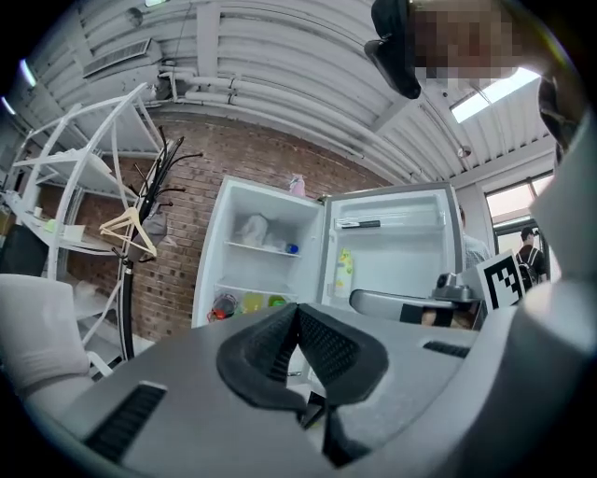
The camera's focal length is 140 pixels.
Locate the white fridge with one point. (266, 257)
